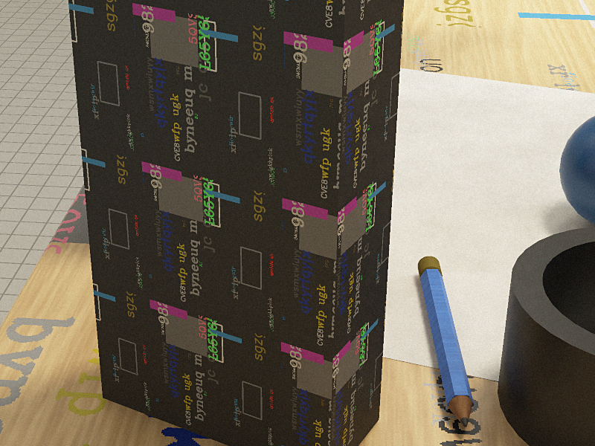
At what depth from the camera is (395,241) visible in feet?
1.662

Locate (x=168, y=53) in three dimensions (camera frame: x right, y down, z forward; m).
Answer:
(-0.038, -0.049, 0.318)

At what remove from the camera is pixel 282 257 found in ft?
1.078

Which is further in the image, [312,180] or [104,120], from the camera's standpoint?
[104,120]

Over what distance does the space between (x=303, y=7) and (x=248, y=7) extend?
0.017 m

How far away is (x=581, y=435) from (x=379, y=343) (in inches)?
2.85

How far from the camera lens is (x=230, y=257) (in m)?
0.339

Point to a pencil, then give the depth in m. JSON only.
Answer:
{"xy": [445, 340], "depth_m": 0.418}

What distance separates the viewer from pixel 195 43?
312 mm

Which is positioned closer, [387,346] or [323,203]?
[323,203]

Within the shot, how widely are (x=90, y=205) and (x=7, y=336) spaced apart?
0.101m

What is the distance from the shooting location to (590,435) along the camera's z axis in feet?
1.166

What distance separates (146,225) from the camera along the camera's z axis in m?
0.351

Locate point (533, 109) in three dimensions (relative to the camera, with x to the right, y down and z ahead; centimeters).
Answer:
(14.1, -6.8, 65.4)

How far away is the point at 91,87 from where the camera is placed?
0.338 meters

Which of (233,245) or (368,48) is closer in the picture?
(368,48)

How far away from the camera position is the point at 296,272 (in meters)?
0.328

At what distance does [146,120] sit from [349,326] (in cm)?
8.9
